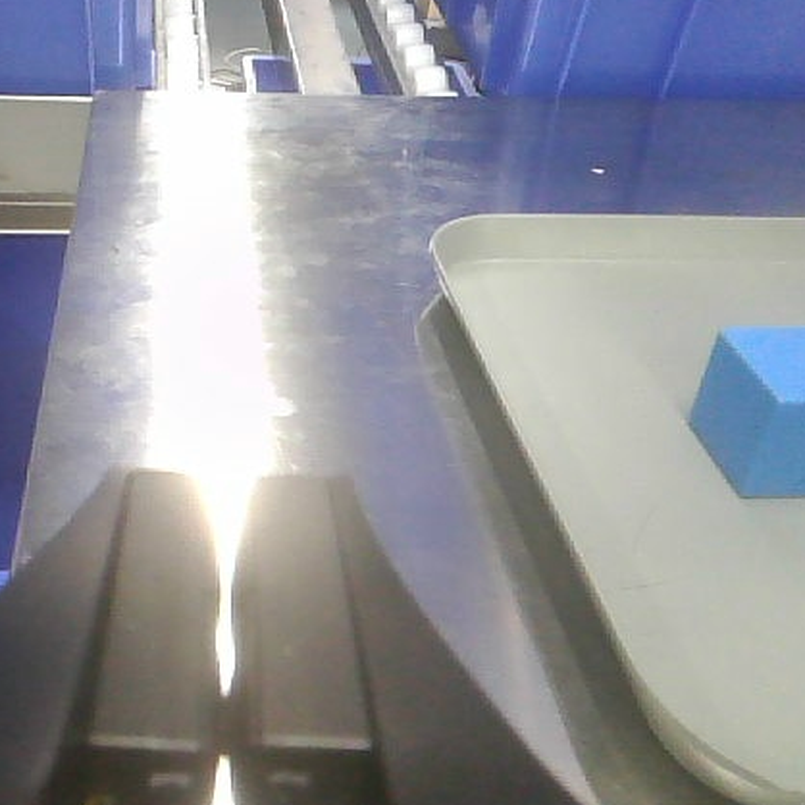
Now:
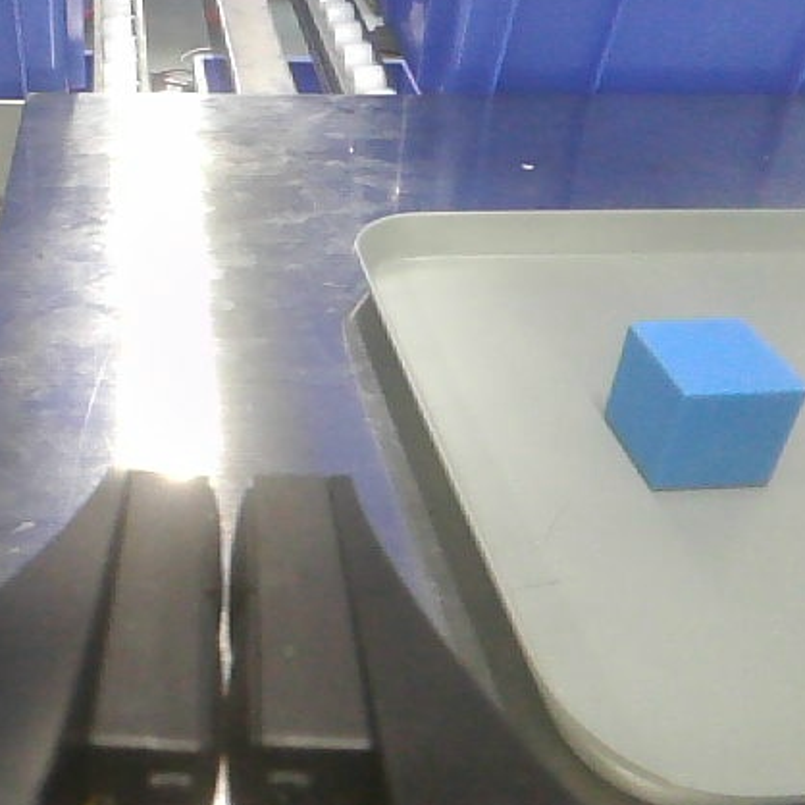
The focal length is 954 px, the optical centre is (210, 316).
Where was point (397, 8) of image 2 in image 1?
[460, 11]
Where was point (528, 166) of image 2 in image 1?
[598, 170]
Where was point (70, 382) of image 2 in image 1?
[150, 374]
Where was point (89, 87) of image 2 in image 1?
[155, 85]
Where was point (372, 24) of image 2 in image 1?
[433, 26]
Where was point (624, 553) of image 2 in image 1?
[714, 559]
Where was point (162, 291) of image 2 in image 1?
[237, 288]
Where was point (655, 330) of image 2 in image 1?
[747, 336]
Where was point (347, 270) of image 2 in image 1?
[419, 271]
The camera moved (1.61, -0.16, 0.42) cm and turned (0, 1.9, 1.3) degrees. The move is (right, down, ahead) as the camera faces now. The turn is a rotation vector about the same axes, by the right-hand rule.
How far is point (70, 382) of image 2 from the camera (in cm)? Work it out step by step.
Same point in image 1: (150, 374)
Lens distortion: small
Without the rotation = (150, 374) rotated by (0, -1.9, -1.3) degrees = (120, 376)
Disparity in x = 120 − 70 = 50 px
Pixels from centre = 120 − 210 = -90 px
Depth = (focal length × move right − pixels from centre × move ahead) / disparity = (954 × 1.61 − (-90) × 0.42) / 50 = (1535.94 − (-37.8)) / 50 = 1573.74 / 50 = 31.5 cm
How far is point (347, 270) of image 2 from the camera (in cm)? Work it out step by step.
Same point in image 1: (419, 271)
Lens distortion: small
Without the rotation = (419, 271) rotated by (0, -1.9, -1.3) degrees = (385, 267)
Disparity in x = 385 − 347 = 38 px
Pixels from centre = 385 − 210 = 175 px
Depth = (focal length × move right − pixels from centre × move ahead) / disparity = (954 × 1.61 − 175 × 0.42) / 38 = (1535.94 − 73.5) / 38 = 1462.44 / 38 = 38.5 cm
